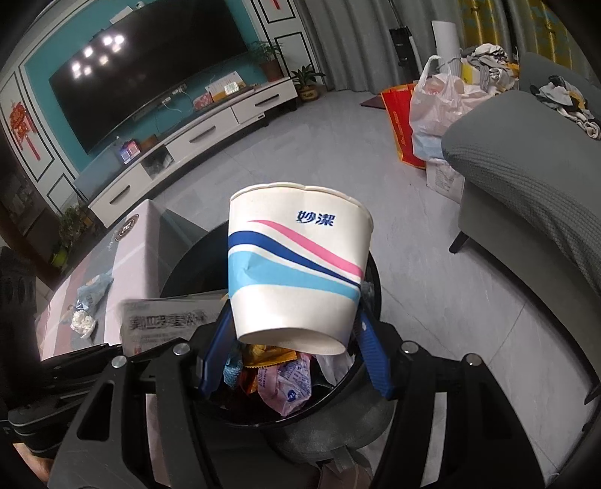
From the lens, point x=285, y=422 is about 116 mm away.
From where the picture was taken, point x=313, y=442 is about 220 mm away.
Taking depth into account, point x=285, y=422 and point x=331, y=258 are 110 mm apart.
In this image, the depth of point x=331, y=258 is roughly 106 mm.
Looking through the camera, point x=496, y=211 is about 356 mm away.
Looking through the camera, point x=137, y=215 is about 436 mm away.
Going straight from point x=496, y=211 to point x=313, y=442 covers 539 mm.
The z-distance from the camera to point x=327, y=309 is 91 mm.
